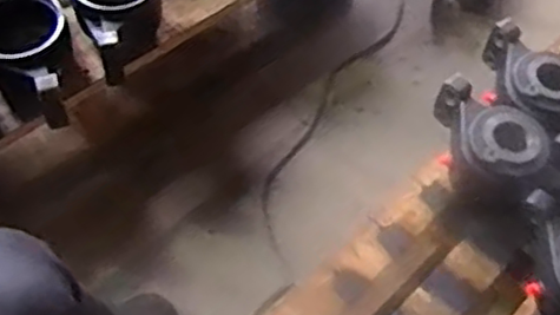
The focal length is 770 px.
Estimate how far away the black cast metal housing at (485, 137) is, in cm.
98.8
